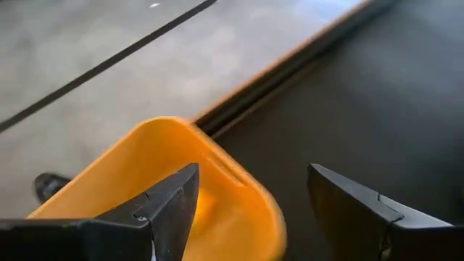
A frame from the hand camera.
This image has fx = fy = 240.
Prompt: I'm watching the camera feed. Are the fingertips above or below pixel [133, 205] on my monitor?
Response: above

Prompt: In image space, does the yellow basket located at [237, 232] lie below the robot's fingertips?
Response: yes

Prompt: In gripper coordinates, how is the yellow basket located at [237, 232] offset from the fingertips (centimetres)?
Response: left 0.7 centimeters, then down 9.7 centimeters, then forward 6.7 centimeters

